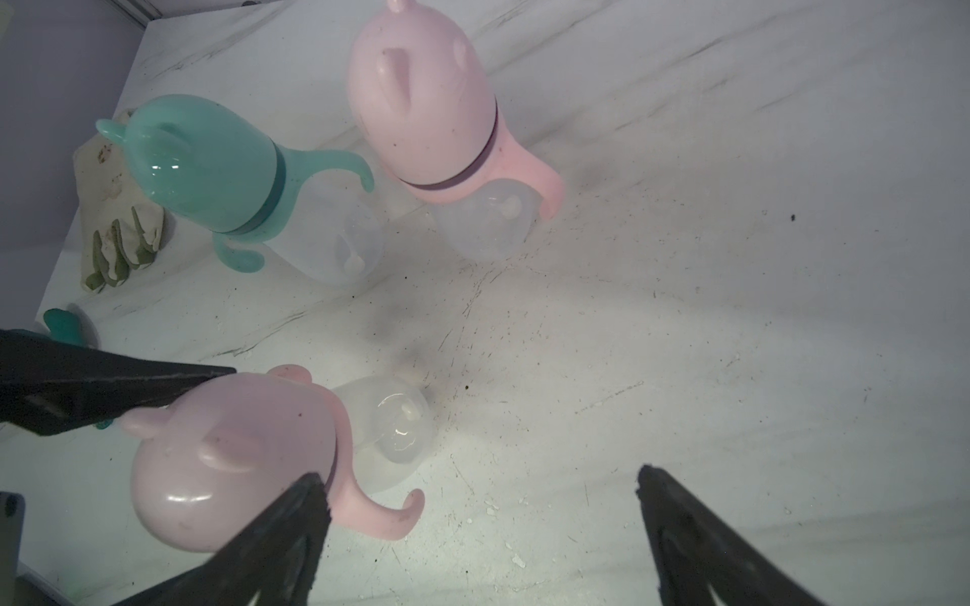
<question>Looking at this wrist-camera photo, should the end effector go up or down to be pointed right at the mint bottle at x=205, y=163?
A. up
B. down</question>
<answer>A. up</answer>
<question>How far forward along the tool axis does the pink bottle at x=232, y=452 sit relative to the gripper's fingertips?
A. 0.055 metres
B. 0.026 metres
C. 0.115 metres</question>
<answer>B. 0.026 metres</answer>
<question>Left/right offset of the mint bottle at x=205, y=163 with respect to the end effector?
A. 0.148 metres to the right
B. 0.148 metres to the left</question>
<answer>B. 0.148 metres to the left</answer>
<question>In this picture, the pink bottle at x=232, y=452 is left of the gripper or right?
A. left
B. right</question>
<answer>A. left</answer>
